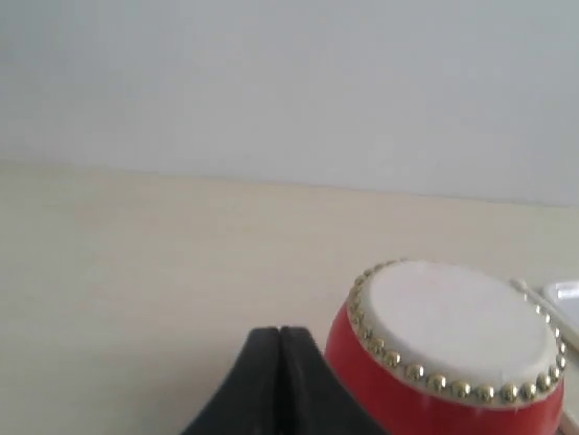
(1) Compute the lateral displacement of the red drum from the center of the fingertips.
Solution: I'd say 8.4 centimetres right.
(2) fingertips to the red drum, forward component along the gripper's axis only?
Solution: 11.9 centimetres or so.
